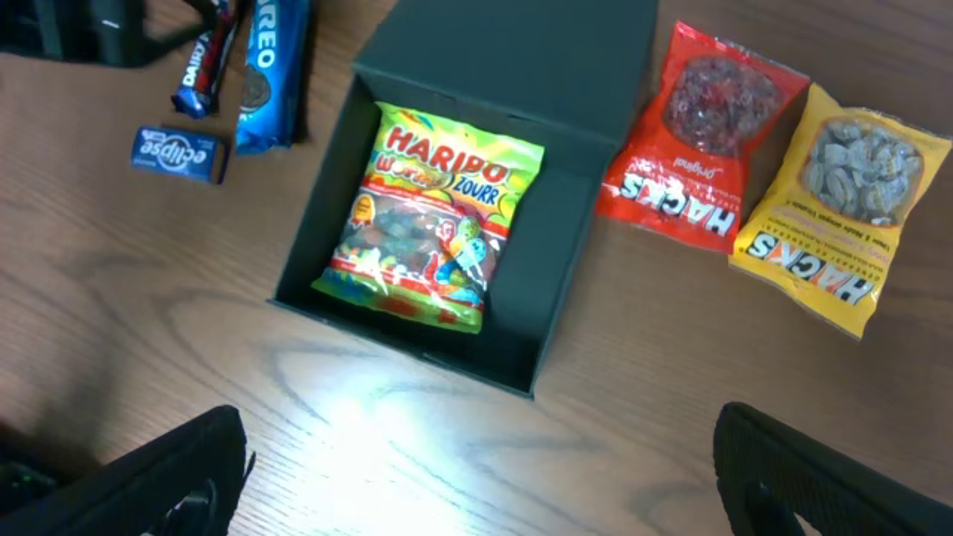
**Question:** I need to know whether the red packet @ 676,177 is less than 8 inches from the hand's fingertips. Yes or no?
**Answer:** No.

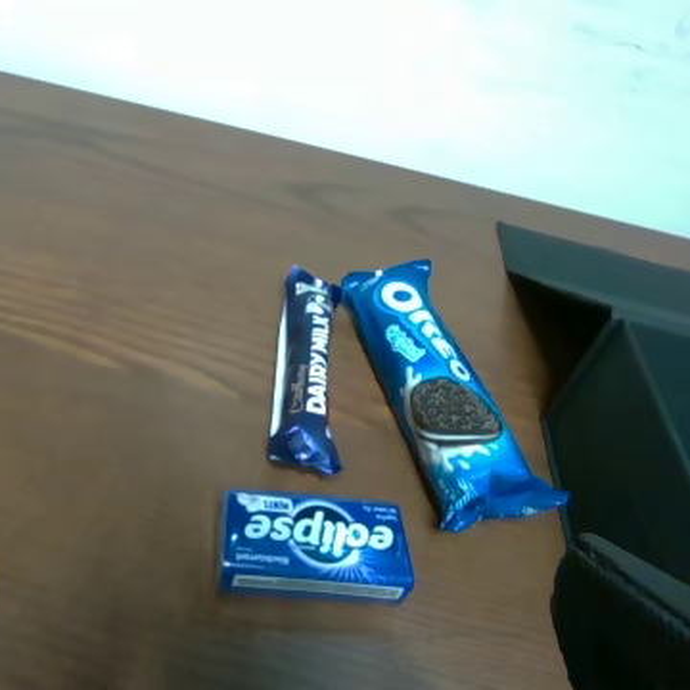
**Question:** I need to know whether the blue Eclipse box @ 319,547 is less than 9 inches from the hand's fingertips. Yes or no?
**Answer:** Yes.

